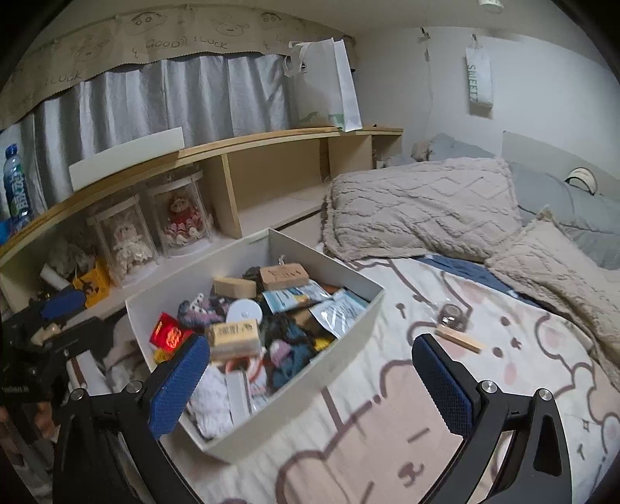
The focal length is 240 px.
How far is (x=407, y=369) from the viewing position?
1.084 feet

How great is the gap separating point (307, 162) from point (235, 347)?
0.99 meters

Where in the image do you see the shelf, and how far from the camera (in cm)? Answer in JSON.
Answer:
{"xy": [271, 209], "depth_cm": 86.2}

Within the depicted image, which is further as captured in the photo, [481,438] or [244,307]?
[244,307]

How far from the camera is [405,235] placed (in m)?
0.58

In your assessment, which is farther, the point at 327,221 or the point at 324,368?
the point at 327,221

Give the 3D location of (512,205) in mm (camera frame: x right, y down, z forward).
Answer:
(654, -203, 558)

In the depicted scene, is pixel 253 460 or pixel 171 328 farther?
pixel 171 328

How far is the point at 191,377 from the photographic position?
85 mm

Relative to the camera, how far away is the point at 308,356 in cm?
26.0

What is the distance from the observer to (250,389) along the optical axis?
244 mm

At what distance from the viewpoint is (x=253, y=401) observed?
23.2 cm

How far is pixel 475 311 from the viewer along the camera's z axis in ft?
1.32

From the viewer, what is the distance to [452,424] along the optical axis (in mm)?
62

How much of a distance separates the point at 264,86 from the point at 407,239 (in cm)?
83.6

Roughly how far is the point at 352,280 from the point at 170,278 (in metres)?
0.29

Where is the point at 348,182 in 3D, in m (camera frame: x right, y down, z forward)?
(0.114, -0.263, 0.707)

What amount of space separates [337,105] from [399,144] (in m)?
0.61
